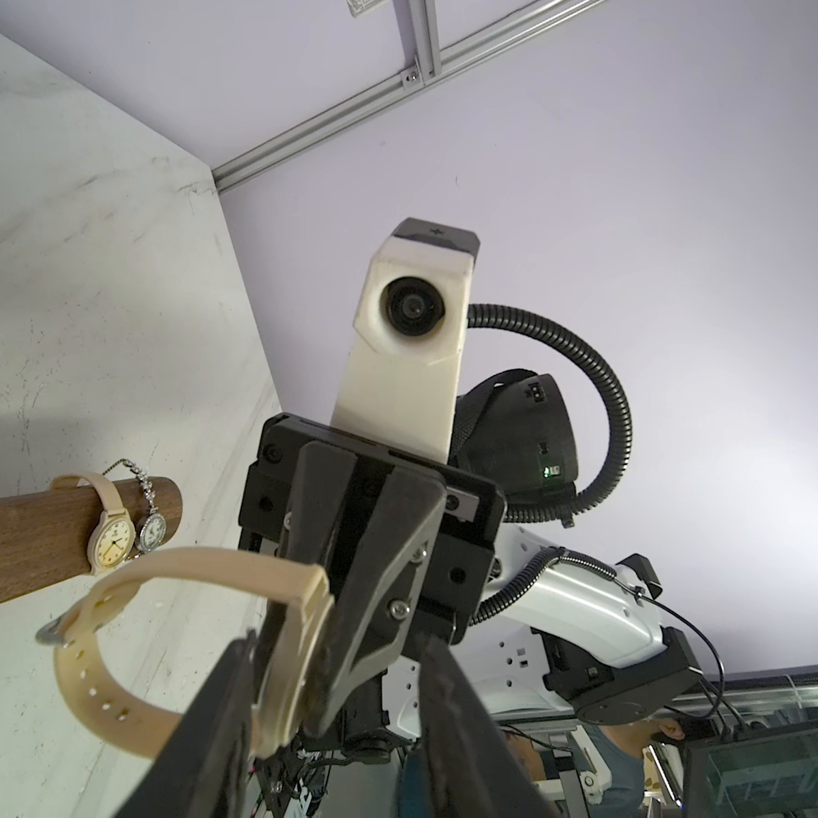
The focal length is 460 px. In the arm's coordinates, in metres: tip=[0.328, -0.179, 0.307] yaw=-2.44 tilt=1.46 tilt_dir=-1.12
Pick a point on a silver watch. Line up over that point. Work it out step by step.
Silver watch: pixel (150, 529)
Spot straight below the gripper: (289, 673)
Offset right in the picture ≈ 0.112 m (measured parallel to the ground, though from here the point appears left of the landing spot)
Offset up in the picture ≈ 0.149 m
Picture right, in the arm's axes = (cos(yaw), sin(yaw)) = (cos(-2.44), sin(-2.44)) = (-0.764, -0.645)
Picture up, in the arm's axes = (-sin(yaw), cos(yaw)) = (0.645, -0.764)
Move = offset right × picture right + offset up × picture up = 0.112 × (-0.764, -0.645) + 0.149 × (0.645, -0.764) = (0.011, -0.186) m
Target = tip + move = (0.328, -0.179) + (0.011, -0.186) = (0.339, -0.365) m
Distance to move = √(0.011² + (-0.186)²) = 0.186 m
Lined up before moving (within 0.02 m)? 0.186 ≥ 0.02, so no
